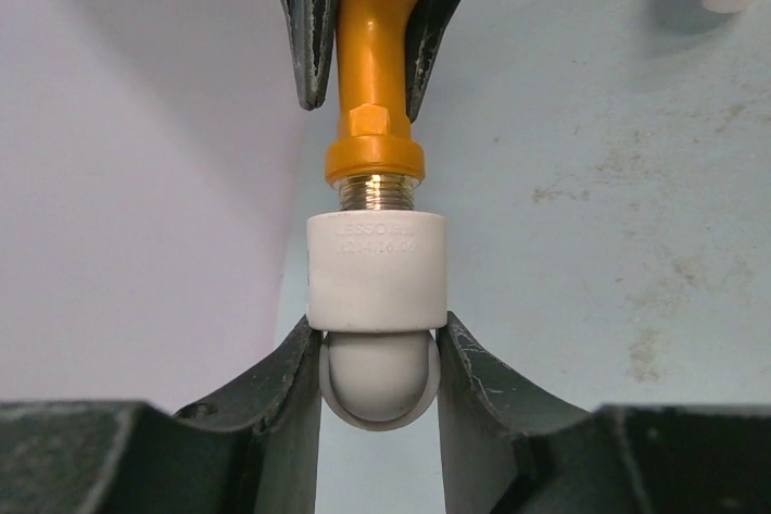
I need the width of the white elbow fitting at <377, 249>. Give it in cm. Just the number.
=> 3.4
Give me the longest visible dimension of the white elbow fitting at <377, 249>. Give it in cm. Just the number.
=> 5.7
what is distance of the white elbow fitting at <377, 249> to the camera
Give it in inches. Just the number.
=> 4.3
